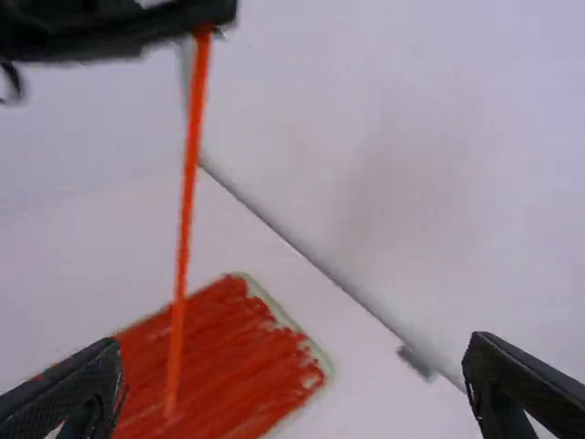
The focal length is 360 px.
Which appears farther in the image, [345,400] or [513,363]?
[345,400]

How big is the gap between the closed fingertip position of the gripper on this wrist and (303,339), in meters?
0.51

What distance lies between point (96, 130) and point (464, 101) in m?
0.73

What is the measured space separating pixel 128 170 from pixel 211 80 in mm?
301

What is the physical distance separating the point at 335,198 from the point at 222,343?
308 millimetres

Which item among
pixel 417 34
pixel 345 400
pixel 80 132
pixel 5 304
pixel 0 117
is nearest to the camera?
pixel 417 34

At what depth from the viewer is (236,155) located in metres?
0.84

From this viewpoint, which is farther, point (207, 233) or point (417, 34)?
point (207, 233)

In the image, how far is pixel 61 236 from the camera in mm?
701

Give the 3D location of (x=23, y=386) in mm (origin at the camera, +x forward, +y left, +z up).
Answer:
(67, 51, -31)

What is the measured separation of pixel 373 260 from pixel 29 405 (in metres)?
0.59

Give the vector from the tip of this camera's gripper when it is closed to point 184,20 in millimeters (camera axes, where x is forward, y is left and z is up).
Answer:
(17, 35, 99)

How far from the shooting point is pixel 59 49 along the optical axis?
11.7 centimetres

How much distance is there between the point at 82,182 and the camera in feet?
2.67

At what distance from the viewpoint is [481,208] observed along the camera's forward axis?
0.45m

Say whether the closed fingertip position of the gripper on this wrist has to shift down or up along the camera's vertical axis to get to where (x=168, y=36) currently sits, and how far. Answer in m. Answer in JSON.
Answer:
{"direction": "up", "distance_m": 0.096}

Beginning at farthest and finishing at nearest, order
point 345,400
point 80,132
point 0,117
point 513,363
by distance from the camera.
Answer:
point 80,132 > point 0,117 > point 345,400 > point 513,363

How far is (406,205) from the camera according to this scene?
1.746 feet

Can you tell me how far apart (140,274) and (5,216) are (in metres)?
0.34

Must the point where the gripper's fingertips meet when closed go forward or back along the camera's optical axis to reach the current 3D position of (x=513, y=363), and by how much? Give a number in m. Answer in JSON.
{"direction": "back", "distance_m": 0.020}

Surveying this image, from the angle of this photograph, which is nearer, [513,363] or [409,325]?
[513,363]

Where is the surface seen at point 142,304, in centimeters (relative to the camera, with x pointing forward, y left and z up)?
(60.2, 25.5, -13.5)

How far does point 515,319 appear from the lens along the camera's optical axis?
0.46 meters

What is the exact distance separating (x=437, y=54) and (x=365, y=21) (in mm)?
119

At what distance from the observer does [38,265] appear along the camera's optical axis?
64.2cm

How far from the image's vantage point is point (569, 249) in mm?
389

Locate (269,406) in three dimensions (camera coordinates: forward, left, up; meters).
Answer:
(0.491, 0.034, -0.251)
